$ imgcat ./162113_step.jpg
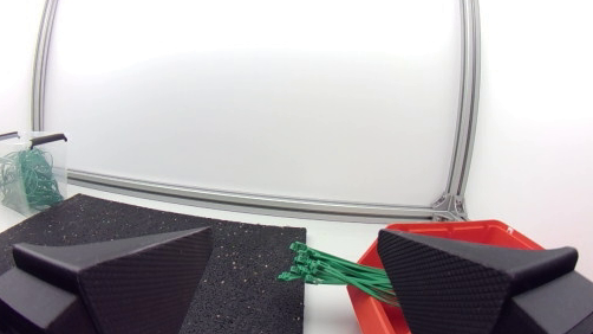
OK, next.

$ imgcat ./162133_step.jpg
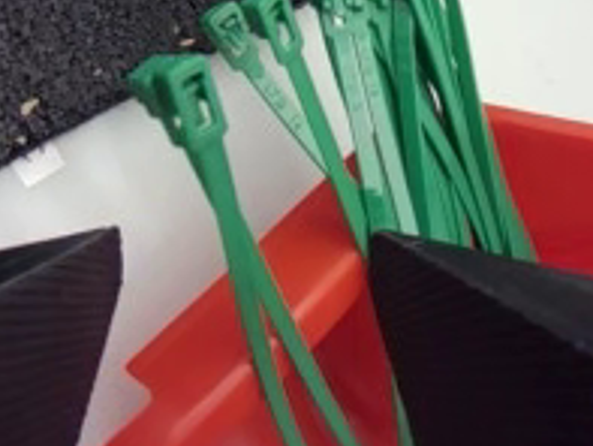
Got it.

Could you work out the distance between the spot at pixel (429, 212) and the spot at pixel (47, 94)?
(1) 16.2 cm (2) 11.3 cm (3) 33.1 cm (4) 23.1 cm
(2) 11.3 cm
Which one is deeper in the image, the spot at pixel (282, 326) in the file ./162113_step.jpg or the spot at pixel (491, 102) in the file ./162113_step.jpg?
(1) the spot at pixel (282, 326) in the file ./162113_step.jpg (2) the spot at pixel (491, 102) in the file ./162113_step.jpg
(2) the spot at pixel (491, 102) in the file ./162113_step.jpg
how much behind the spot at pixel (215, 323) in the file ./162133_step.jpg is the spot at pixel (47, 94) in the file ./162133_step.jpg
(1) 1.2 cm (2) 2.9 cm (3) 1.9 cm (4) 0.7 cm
(2) 2.9 cm
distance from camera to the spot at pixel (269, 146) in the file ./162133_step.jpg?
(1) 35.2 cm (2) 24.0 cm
(2) 24.0 cm
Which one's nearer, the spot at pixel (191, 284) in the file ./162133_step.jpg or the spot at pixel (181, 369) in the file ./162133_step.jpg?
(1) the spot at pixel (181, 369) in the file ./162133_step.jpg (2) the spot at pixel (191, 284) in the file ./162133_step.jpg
(1) the spot at pixel (181, 369) in the file ./162133_step.jpg
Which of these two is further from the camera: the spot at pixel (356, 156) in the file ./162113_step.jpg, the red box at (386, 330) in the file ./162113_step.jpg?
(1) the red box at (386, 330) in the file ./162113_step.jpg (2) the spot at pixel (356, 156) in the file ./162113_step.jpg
(2) the spot at pixel (356, 156) in the file ./162113_step.jpg
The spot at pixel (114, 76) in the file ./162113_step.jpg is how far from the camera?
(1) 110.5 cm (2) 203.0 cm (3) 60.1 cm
(3) 60.1 cm
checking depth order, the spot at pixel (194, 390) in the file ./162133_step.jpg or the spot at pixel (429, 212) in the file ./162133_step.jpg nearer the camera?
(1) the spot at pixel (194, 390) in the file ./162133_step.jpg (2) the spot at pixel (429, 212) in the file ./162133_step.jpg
(1) the spot at pixel (194, 390) in the file ./162133_step.jpg
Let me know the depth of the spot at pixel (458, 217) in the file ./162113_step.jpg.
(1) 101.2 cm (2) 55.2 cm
(2) 55.2 cm
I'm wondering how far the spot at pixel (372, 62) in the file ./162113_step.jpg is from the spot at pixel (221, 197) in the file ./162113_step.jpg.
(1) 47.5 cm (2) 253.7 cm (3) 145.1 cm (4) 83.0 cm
(1) 47.5 cm
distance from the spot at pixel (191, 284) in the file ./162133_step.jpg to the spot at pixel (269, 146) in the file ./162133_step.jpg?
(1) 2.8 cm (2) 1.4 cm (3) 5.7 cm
(3) 5.7 cm
